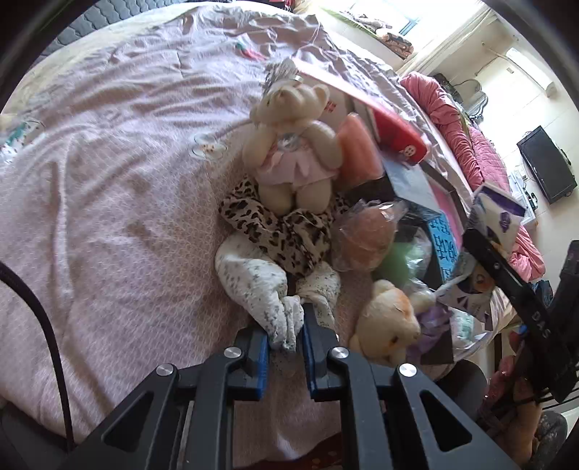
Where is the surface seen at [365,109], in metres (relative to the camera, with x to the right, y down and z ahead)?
(0.071, -0.130, 0.162)

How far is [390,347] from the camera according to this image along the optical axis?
14.2cm

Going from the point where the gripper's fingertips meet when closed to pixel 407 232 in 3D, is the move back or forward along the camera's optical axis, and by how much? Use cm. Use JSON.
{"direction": "forward", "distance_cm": 4.9}

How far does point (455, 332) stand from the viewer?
18.9 cm

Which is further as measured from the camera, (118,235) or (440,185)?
(440,185)

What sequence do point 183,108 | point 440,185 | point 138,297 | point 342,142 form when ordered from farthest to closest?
point 440,185 > point 183,108 > point 342,142 > point 138,297

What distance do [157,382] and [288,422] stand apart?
10.2 cm

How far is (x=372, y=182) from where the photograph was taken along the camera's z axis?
18.2 centimetres

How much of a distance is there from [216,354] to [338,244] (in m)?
0.100

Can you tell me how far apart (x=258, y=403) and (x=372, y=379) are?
8.3 centimetres

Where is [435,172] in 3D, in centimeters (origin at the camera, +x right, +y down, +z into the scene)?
(27.8, -15.1, 33.0)

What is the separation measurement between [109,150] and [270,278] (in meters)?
0.151

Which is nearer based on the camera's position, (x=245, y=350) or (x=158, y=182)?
(x=245, y=350)

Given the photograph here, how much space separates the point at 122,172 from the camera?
11.4 centimetres

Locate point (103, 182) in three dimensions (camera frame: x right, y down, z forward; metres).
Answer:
(-0.124, -0.047, 0.106)

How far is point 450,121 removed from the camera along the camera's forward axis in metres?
0.728

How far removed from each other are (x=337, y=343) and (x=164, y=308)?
9.2 cm

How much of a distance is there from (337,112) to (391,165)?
6.8cm

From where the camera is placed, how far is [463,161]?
691mm

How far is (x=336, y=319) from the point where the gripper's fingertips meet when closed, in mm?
45

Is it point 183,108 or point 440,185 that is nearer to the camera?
point 183,108

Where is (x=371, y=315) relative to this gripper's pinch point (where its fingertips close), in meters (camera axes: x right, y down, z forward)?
(0.060, 0.010, 0.015)

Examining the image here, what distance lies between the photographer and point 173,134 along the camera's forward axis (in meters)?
0.146

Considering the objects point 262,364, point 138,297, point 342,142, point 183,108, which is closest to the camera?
point 262,364

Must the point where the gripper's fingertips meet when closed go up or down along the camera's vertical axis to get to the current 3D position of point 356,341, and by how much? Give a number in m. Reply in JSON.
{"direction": "down", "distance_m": 0.030}

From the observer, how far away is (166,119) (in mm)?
150

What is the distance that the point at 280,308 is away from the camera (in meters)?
0.098
